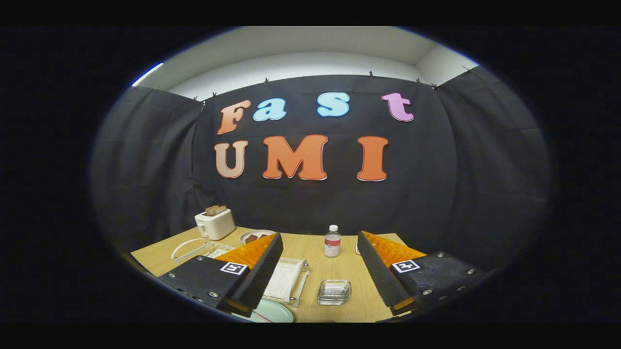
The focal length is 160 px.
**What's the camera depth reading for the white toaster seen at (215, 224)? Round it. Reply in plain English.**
I'd estimate 60 cm.

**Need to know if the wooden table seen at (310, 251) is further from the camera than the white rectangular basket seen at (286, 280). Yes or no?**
yes

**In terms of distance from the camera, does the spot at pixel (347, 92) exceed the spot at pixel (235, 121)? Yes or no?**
no

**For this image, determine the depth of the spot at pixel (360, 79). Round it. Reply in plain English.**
About 68 cm.

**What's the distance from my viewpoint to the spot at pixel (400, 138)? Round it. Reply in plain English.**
It's about 70 cm away.

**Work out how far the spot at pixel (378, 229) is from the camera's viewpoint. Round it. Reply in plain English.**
Looks like 78 cm.

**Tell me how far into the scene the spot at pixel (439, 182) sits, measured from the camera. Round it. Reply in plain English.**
Roughly 69 cm.

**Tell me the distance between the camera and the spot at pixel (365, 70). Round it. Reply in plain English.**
It's 69 cm away.

